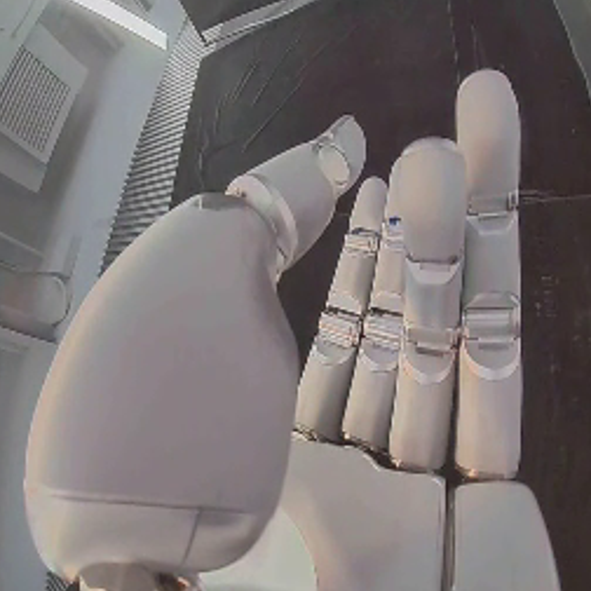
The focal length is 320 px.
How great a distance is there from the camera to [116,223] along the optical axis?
4.331ft

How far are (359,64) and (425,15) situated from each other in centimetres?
25.6

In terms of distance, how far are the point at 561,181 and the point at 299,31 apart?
972 millimetres

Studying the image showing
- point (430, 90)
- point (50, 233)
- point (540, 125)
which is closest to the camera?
point (540, 125)

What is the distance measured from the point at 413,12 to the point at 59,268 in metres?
1.84

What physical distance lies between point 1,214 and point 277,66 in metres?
1.59

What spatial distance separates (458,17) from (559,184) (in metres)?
0.50

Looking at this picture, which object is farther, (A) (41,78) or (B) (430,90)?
(A) (41,78)

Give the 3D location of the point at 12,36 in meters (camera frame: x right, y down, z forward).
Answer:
(-1.426, -1.016, 0.994)

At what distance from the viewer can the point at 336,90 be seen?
0.89 m

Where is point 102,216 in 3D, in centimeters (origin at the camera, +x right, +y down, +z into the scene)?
(-96.8, -30.1, 139.8)

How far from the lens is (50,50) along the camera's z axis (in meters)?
1.37

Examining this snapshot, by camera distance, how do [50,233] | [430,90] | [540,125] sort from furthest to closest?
[50,233], [430,90], [540,125]

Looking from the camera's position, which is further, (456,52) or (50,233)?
(50,233)

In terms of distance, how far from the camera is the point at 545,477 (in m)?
0.49

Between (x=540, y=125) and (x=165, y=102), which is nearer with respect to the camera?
(x=540, y=125)

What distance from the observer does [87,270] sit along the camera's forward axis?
1.34 m

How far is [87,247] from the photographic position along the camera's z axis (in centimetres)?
139.3

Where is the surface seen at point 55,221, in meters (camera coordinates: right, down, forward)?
(-1.377, -0.313, 1.493)

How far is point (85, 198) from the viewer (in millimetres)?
1491

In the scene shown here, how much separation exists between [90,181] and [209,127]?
0.90m

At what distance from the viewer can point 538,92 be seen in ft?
2.02

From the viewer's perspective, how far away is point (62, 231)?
147.0 cm
